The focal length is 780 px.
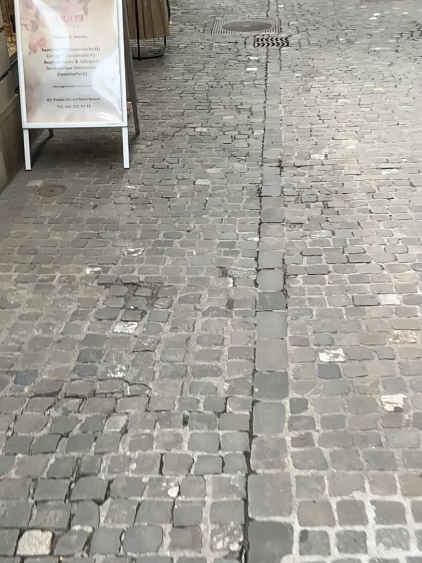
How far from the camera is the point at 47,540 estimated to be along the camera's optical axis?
6.73 ft

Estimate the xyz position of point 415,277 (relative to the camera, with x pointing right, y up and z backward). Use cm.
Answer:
(88, 2, -334)

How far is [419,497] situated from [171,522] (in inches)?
27.2

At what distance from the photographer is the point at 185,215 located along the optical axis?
13.3ft

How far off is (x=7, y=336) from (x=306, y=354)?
45.6 inches

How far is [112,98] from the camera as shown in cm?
481

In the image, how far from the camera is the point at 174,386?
106 inches

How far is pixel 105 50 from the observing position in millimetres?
4916

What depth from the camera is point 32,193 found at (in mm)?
4454

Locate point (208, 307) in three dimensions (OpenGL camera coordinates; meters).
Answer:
(-0.01, -0.10, -3.20)

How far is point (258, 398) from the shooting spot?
2606 millimetres

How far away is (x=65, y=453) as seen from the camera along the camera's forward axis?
7.82ft

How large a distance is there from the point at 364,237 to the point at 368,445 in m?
1.60

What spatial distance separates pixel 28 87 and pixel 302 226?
82.4 inches

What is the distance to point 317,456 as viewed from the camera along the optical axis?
2.32 metres

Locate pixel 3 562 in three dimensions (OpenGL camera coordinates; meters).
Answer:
(-0.54, -0.73, -1.99)
